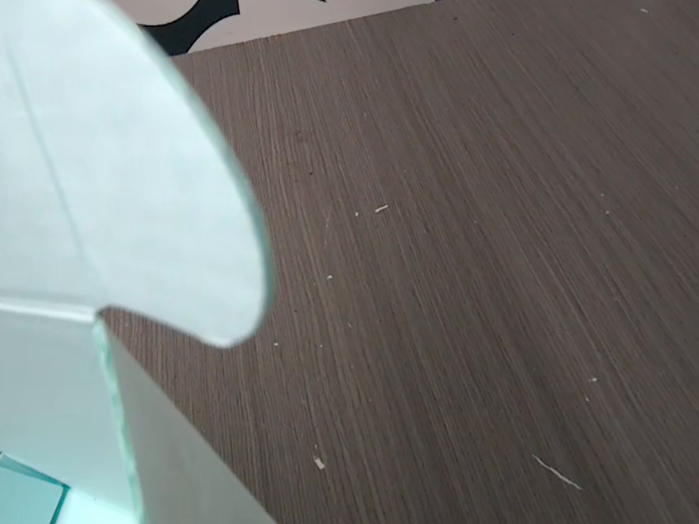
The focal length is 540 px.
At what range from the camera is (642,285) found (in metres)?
0.358

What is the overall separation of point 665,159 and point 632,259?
0.096m

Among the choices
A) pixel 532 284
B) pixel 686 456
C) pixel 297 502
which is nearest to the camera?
pixel 297 502

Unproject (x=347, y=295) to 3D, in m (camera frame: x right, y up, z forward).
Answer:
(-0.005, -0.020, 0.349)

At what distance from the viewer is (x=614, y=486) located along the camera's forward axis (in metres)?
0.287

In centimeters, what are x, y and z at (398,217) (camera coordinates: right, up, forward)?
(3.0, 3.0, 39.0)

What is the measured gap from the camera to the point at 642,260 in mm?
368

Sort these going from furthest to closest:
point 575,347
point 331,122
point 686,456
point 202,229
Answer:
1. point 331,122
2. point 575,347
3. point 686,456
4. point 202,229

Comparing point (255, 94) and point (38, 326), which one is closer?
point (38, 326)

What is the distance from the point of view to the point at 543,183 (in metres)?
0.409

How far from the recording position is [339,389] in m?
0.311

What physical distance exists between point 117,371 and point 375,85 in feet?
1.462

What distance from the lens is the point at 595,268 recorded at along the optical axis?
36.5 cm

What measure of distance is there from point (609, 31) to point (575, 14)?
34mm

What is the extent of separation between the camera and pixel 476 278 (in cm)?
35.9

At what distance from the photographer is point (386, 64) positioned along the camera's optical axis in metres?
0.499

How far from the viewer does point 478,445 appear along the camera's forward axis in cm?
29.6

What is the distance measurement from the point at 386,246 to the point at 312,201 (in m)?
0.066

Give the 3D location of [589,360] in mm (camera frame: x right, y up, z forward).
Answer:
(128, -51, 327)

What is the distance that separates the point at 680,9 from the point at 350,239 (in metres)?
0.380

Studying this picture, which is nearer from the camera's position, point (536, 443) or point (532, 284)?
point (536, 443)

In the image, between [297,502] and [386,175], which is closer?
[297,502]

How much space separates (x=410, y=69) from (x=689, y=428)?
325 millimetres
